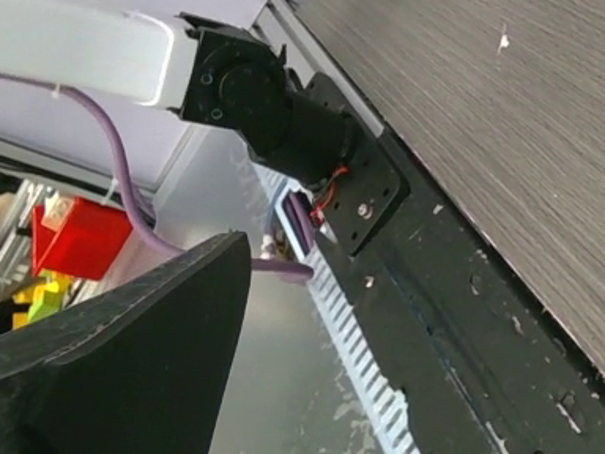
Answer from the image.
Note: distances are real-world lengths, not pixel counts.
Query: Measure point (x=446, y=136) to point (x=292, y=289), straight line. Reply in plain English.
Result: The 3D distance between point (x=446, y=136) and point (x=292, y=289) comes to 0.179 meters.
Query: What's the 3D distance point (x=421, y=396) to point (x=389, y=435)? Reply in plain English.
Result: Taking depth into account, point (x=421, y=396) and point (x=389, y=435) are 0.033 meters apart.
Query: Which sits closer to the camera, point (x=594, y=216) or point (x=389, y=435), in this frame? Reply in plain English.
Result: Measured from the camera, the closer of point (x=594, y=216) and point (x=389, y=435) is point (x=594, y=216).
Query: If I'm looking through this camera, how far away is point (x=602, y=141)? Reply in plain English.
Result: In this image, the depth of point (x=602, y=141) is roughly 0.342 meters.
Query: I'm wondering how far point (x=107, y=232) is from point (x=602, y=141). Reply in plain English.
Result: As the crow flies, point (x=602, y=141) to point (x=107, y=232) is 0.655 meters.
